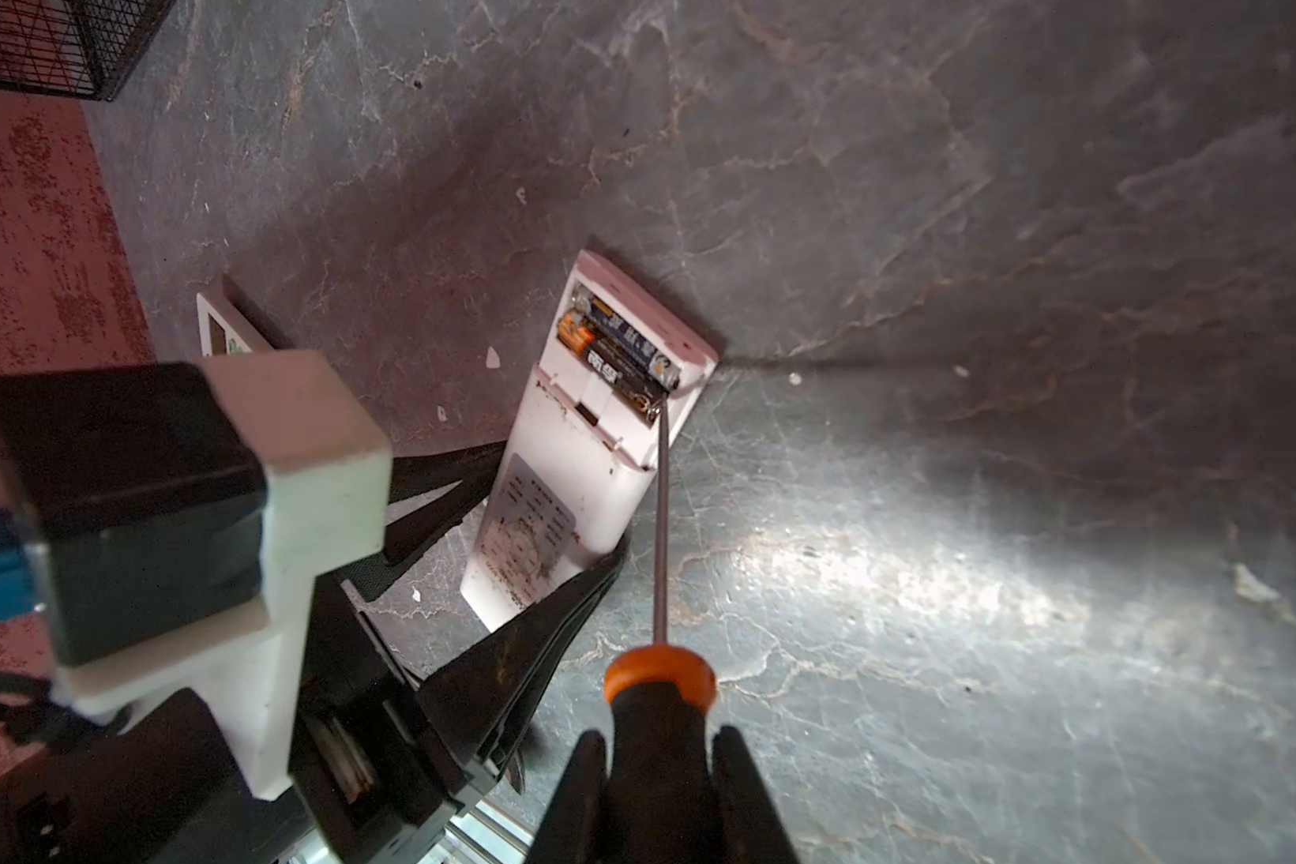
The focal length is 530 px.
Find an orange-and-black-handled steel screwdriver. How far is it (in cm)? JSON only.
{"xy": [662, 833], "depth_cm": 7.1}
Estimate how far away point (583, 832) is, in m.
0.072
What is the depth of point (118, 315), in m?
0.533
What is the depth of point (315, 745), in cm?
13.0
